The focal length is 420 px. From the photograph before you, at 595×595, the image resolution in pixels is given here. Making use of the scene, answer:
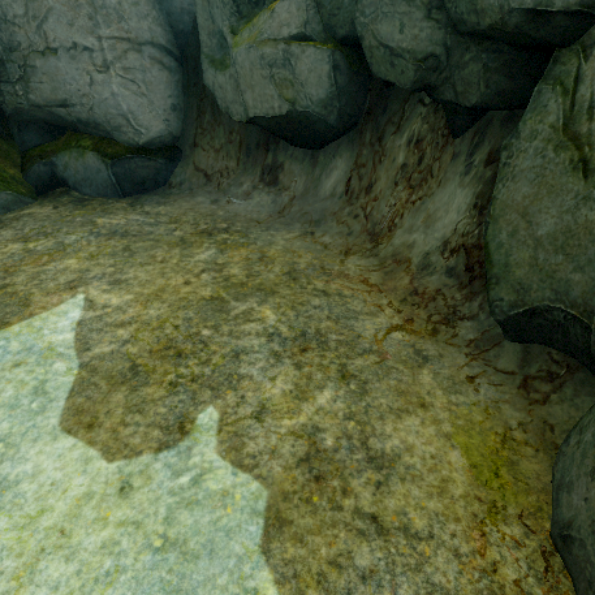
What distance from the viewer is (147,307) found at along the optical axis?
7356 millimetres

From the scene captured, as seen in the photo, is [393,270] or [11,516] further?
[393,270]

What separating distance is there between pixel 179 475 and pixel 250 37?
8.72 meters

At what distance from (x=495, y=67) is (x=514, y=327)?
3.96 meters

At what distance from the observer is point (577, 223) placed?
15.8 feet

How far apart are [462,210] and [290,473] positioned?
5.46 m

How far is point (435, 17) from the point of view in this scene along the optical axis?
6.67m

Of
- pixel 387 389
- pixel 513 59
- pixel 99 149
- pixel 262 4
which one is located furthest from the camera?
pixel 99 149

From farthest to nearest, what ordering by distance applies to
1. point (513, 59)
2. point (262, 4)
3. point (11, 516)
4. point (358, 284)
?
point (262, 4), point (358, 284), point (513, 59), point (11, 516)

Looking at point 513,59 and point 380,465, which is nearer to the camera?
point 380,465

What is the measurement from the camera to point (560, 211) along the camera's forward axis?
506 cm

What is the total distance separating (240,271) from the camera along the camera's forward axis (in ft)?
27.5

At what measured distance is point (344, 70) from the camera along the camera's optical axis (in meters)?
8.76

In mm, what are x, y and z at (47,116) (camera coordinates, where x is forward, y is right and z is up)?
(11665, -7108, 5166)

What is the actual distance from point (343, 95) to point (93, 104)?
22.4 feet

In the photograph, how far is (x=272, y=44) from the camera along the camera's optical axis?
864 cm

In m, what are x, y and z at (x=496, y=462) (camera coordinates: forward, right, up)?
(4.78, 2.25, -1.85)

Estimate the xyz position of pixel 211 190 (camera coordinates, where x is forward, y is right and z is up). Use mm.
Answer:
(11957, -2488, 3115)

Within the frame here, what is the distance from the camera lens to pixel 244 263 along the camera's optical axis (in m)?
8.66

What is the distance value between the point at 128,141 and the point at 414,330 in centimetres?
966

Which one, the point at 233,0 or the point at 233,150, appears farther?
the point at 233,150

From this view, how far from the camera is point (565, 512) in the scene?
3.49 meters

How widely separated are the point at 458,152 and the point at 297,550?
7.03 meters
